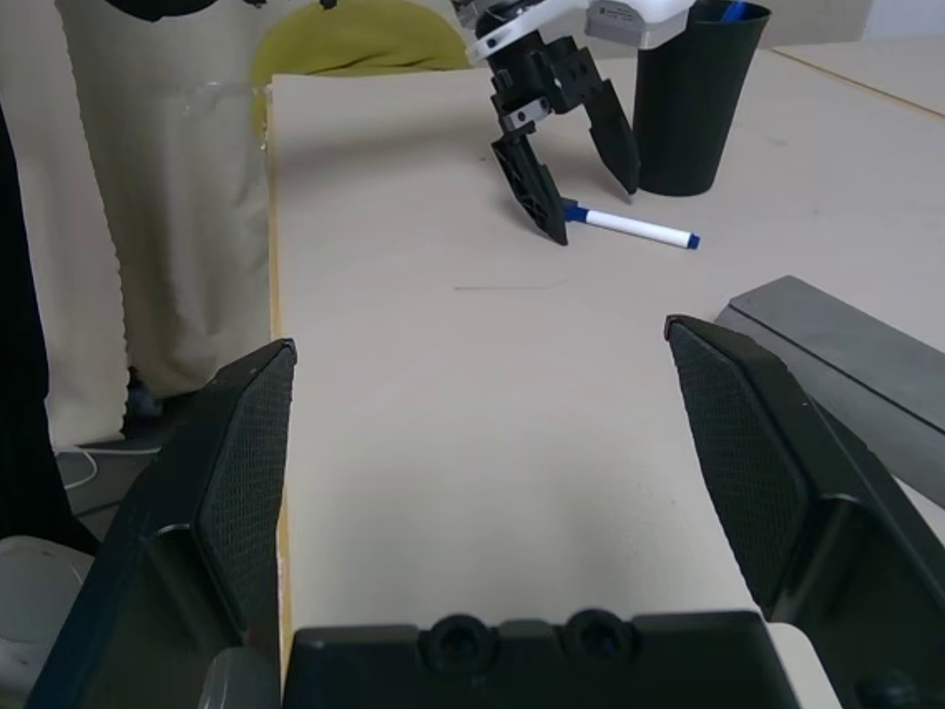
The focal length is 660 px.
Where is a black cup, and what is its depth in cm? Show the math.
Location: (691, 78)
Edges: (651, 192), (716, 0)
Span in pixels = √((716 − 651)² + (192 − 0)²) = 203 px
Physical span ≈ 13.6 cm
Depth = focal length × physical span ÷ span in pixels = 660 × 13.6 ÷ 203 = 44.2 cm
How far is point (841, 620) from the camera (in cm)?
8.2
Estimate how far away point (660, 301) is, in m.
0.356
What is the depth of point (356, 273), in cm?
38.6
